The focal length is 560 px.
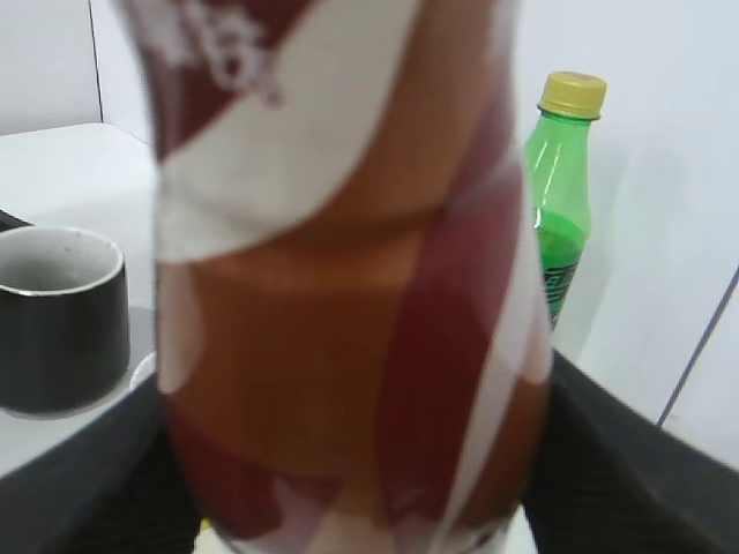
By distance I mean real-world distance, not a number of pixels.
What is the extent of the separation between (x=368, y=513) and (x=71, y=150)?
760 mm

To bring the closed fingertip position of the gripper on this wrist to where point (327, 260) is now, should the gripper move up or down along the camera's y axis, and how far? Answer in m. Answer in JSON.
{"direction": "up", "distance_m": 0.025}

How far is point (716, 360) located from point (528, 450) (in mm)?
327

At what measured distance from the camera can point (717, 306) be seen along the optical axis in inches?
13.55

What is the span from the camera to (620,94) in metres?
0.34

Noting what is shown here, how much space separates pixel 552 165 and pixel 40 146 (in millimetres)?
664

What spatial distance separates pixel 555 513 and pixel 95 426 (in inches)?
2.84

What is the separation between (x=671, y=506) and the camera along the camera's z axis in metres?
0.06

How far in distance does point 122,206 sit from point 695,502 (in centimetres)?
62.9

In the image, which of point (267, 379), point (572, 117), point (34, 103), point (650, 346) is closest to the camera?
point (267, 379)

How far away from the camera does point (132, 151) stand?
2.384ft

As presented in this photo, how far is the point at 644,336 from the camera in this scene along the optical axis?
38.3 centimetres

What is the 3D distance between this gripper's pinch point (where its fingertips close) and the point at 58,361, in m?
0.29

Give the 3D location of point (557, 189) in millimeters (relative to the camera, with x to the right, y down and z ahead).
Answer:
(99, -35, 304)

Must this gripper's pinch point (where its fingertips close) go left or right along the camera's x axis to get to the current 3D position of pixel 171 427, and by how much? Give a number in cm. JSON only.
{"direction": "left", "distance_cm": 2.7}

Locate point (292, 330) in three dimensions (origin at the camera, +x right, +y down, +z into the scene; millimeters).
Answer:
(-9, 8, 61)

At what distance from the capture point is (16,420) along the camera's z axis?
35.7cm

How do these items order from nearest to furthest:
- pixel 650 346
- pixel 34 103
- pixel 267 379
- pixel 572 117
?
pixel 267 379, pixel 572 117, pixel 650 346, pixel 34 103

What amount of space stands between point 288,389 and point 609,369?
396 mm

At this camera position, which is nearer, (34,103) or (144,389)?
(144,389)

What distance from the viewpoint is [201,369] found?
69 mm

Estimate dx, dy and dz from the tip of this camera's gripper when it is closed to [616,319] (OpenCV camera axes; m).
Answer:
(0.169, 0.018, 0.272)

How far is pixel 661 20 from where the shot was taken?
318mm

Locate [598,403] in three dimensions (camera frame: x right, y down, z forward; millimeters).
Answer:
(35, 23, 88)

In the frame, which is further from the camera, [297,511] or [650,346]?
[650,346]

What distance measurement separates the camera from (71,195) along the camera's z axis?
2.028 feet

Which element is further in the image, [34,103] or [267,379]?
[34,103]
